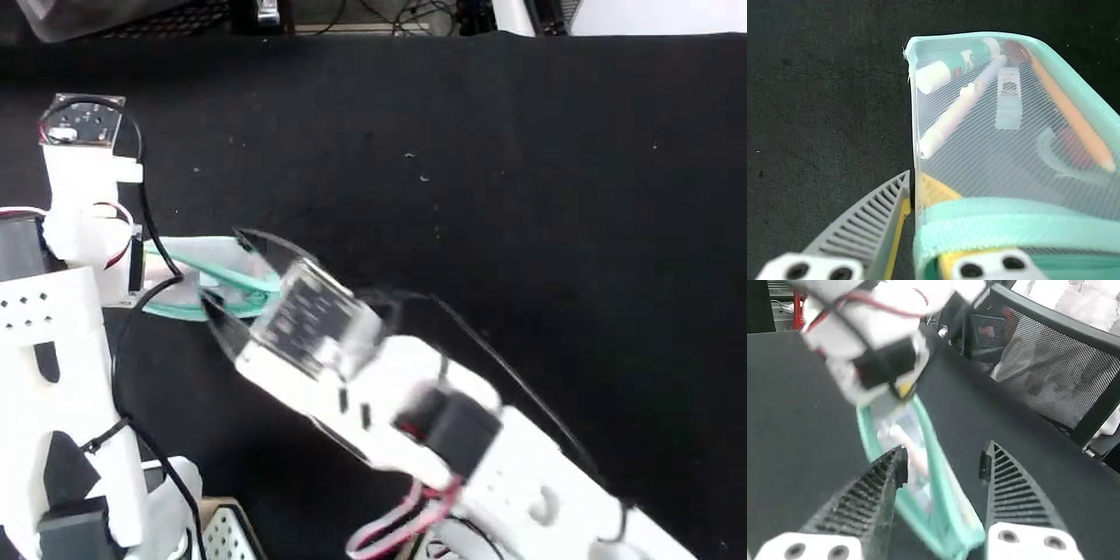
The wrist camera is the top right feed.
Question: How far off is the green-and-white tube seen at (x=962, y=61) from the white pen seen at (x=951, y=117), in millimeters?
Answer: 58 mm

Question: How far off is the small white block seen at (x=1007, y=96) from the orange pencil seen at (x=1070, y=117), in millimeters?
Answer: 52 mm

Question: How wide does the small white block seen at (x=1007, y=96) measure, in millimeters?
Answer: 20 mm

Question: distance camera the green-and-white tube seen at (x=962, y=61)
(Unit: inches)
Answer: 9.6 in

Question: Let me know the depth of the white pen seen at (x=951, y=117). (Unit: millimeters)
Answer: 221 mm

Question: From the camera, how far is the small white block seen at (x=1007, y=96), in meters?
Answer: 0.230 m

